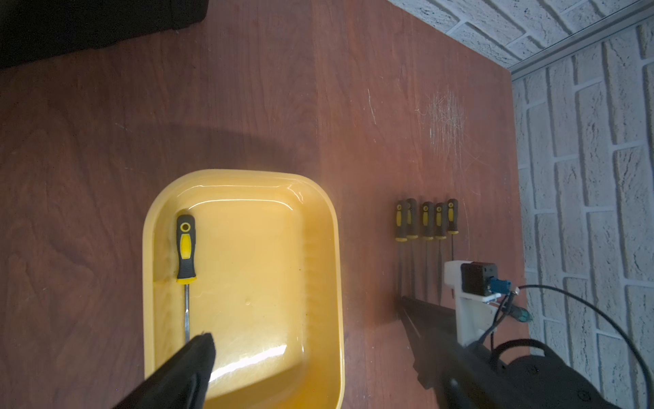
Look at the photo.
depth of pixel (547,14) - 48 cm
pixel (151,228) z distance from camera - 17 cm
pixel (135,229) depth from viewpoint - 22 cm
closer: pixel (574,167) or pixel (225,218) - Pixel (225,218)
depth to pixel (59,98) - 20 cm
viewer distance to pixel (103,260) - 20 cm
